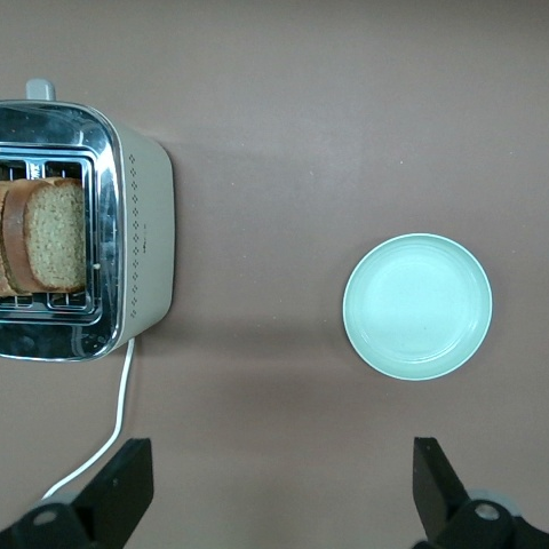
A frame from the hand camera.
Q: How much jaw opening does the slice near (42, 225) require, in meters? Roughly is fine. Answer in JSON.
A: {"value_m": 0.08}
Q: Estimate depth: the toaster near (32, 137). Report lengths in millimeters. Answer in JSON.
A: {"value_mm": 403}
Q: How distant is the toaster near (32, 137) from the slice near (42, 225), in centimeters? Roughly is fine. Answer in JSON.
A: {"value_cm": 9}
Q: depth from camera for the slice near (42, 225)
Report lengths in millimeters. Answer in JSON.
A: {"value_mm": 388}
